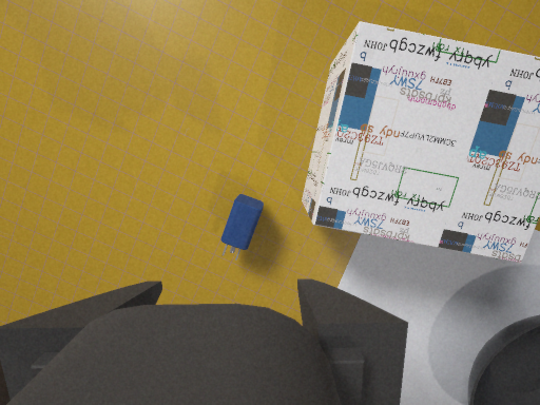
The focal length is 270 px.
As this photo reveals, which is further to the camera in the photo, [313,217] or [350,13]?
[350,13]

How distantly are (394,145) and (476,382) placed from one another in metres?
0.242

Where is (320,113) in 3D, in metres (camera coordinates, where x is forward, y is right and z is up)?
(0.248, 0.046, 0.082)

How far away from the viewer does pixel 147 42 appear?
0.785 ft

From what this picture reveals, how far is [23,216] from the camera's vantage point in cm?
27.3

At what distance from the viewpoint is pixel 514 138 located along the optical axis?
167mm

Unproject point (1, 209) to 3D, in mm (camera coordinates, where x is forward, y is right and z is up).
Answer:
(272, -270, -7)

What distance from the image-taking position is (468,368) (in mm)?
297

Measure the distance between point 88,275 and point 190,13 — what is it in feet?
0.900

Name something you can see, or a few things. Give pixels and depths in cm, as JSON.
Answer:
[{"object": "charger", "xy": [242, 223], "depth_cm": 23.0}, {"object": "box", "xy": [428, 143], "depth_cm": 16.9}]

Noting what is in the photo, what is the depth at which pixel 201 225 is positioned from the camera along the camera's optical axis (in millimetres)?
271

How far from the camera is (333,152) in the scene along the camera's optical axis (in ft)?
0.561

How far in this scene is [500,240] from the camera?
18.0 cm

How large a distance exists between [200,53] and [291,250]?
20.2cm

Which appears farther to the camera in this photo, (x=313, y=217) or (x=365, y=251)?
(x=365, y=251)

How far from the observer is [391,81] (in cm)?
16.2

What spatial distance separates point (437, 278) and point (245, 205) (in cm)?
21.2

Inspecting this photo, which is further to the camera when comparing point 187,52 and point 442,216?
point 187,52
